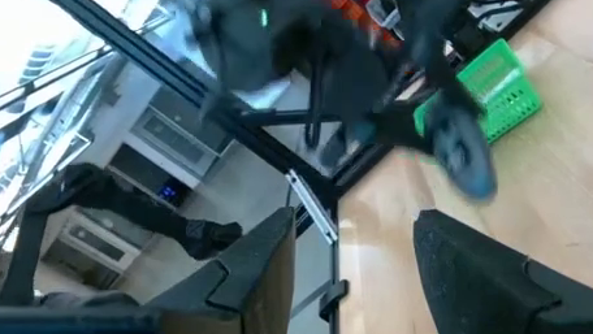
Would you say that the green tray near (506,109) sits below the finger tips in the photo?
No.
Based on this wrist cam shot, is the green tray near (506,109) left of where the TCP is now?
No
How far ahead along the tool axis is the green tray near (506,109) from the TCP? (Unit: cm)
Looks like 37 centimeters.
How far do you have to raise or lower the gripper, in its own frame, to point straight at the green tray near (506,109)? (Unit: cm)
You'd move 7 centimeters down.
